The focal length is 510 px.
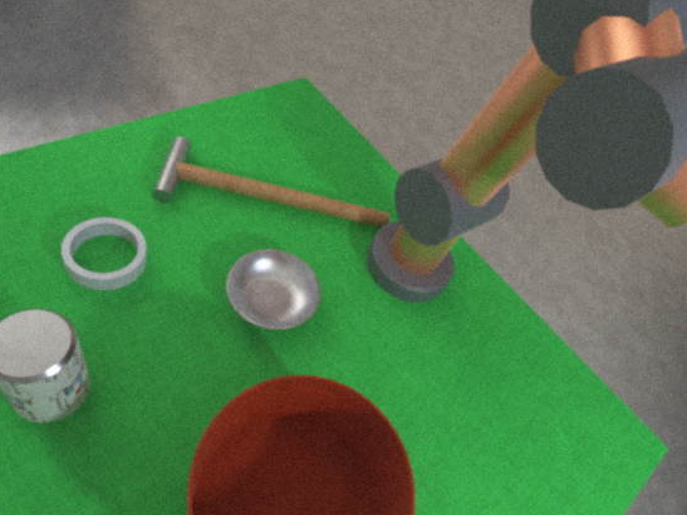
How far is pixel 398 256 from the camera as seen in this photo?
71.7cm

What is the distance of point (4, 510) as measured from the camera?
468 mm

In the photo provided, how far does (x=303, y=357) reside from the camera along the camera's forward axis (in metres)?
0.639

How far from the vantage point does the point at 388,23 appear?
8.129ft

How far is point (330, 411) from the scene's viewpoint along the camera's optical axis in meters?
0.550

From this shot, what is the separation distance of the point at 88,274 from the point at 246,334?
196 millimetres

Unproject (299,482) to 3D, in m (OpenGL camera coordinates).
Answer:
(-0.047, -0.242, -0.546)

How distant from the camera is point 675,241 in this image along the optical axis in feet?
6.775

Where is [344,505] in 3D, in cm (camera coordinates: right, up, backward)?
(0.1, -26.6, -54.4)

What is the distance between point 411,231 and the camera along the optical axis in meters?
0.652

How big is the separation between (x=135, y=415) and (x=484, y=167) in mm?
458

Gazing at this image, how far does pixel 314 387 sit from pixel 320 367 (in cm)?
12.1

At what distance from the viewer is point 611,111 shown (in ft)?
1.117

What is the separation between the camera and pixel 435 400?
65.2 centimetres

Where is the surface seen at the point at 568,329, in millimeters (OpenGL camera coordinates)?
(718, -231, -1632)

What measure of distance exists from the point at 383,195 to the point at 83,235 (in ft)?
1.468
